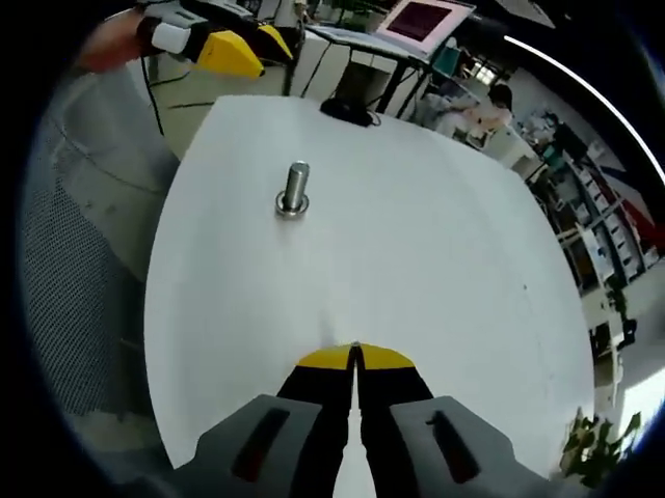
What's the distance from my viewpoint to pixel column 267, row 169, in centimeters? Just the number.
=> 26.2
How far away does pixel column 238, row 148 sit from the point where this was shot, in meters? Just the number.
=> 0.266
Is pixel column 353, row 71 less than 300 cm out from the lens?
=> yep
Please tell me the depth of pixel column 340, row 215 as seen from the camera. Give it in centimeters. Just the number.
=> 26.2
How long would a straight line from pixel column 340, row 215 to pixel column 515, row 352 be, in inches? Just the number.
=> 13.6
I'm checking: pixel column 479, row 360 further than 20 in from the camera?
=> nope
